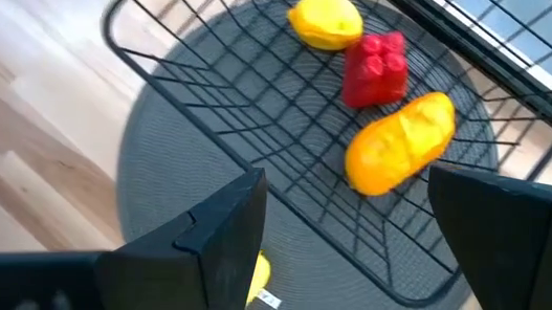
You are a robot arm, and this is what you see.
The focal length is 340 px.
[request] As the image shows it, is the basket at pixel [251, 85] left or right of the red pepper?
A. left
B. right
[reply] A
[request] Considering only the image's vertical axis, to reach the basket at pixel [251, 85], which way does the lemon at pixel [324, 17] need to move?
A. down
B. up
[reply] A
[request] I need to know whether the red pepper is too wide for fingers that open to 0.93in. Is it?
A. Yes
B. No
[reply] A
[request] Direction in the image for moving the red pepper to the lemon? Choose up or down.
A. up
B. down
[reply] A
